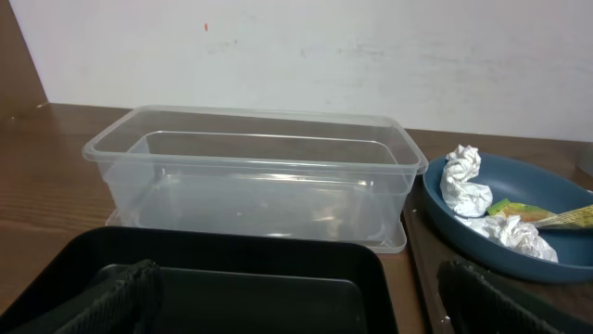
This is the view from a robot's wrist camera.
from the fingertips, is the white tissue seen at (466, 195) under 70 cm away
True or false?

true

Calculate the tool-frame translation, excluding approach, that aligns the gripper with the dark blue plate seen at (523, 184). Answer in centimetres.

It's 30.6 cm to the right and 12.6 cm down.

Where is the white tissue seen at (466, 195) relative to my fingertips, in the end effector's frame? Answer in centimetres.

Measured from the fingertips in gripper coordinates, the white tissue seen at (466, 195) lies 21.0 cm to the right, 12.3 cm down and 25.1 cm forward.

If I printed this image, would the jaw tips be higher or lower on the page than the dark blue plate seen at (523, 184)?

In the image, the jaw tips appear lower than the dark blue plate seen at (523, 184).

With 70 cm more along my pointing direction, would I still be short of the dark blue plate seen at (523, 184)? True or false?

false

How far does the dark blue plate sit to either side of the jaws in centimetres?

30.6 cm to the right, roughly.

